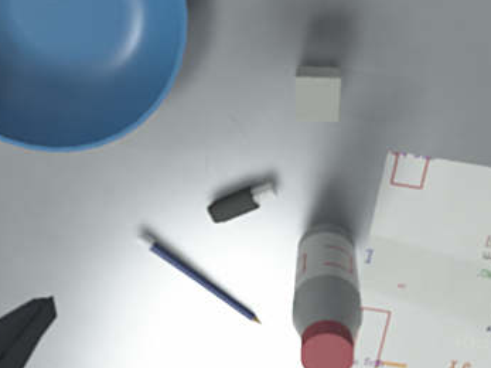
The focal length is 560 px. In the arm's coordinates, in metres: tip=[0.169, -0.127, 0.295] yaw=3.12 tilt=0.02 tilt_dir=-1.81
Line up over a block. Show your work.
Block: pixel (317, 94)
Going straight down, the gripper lands at: (307, 93)
Error right in the picture ≈ 0.006 m
Error up in the picture ≈ -0.001 m
Picture right, in the arm's axes = (cos(yaw), sin(yaw)) = (cos(3.12), sin(3.12)) = (-1.000, 0.022)
Picture up, in the arm's axes = (-sin(yaw), cos(yaw)) = (-0.022, -1.000)
Move = error right · picture right + error up · picture up = 0.006 · (-1.000, 0.022) + (-0.001) · (-0.022, -1.000) = (-0.006, 0.001) m
Goal = tip + move = (0.169, -0.127) + (-0.006, 0.001) = (0.163, -0.126) m
Length of the move = √((-0.006)² + 0.001²) = 0.006 m
Lined up to begin with (within 0.02 m)? 0.006 < 0.02, so yes
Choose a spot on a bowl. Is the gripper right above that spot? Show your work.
Bowl: pixel (72, 26)
Going straight down, the gripper lands at: (307, 93)
Error right in the picture ≈ -0.150 m
Error up in the picture ≈ 0.037 m
Picture right, in the arm's axes = (cos(yaw), sin(yaw)) = (cos(3.12), sin(3.12)) = (-1.000, 0.022)
Picture up, in the arm's axes = (-sin(yaw), cos(yaw)) = (-0.022, -1.000)
Move = error right · picture right + error up · picture up = -0.150 · (-1.000, 0.022) + 0.037 · (-0.022, -1.000) = (0.149, -0.040) m
Goal = tip + move = (0.169, -0.127) + (0.149, -0.040) = (0.318, -0.167) m
Length of the move = √(0.149² + (-0.040)²) = 0.154 m
Lined up (within 0.02 m)? 0.154 ≥ 0.02, so no
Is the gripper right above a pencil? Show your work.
Pencil: pixel (197, 278)
Going straight down, the gripper lands at: (307, 93)
Error right in the picture ≈ -0.085 m
Error up in the picture ≈ -0.145 m
Picture right, in the arm's axes = (cos(yaw), sin(yaw)) = (cos(3.12), sin(3.12)) = (-1.000, 0.022)
Picture up, in the arm's axes = (-sin(yaw), cos(yaw)) = (-0.022, -1.000)
Move = error right · picture right + error up · picture up = -0.085 · (-1.000, 0.022) + (-0.145) · (-0.022, -1.000) = (0.088, 0.143) m
Goal = tip + move = (0.169, -0.127) + (0.088, 0.143) = (0.257, 0.016) m
Length of the move = √(0.088² + 0.143²) = 0.168 m
Lined up (within 0.02 m)? 0.168 ≥ 0.02, so no
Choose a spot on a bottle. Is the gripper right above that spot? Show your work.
Bottle: pixel (326, 300)
Going straight down, the gripper lands at: (307, 93)
Error right in the picture ≈ 0.011 m
Error up in the picture ≈ -0.108 m
Picture right, in the arm's axes = (cos(yaw), sin(yaw)) = (cos(3.12), sin(3.12)) = (-1.000, 0.022)
Picture up, in the arm's axes = (-sin(yaw), cos(yaw)) = (-0.022, -1.000)
Move = error right · picture right + error up · picture up = 0.011 · (-1.000, 0.022) + (-0.108) · (-0.022, -1.000) = (-0.009, 0.108) m
Goal = tip + move = (0.169, -0.127) + (-0.009, 0.108) = (0.160, -0.019) m
Length of the move = √((-0.009)² + 0.108²) = 0.108 m
Lined up (within 0.02 m)? 0.108 ≥ 0.02, so no
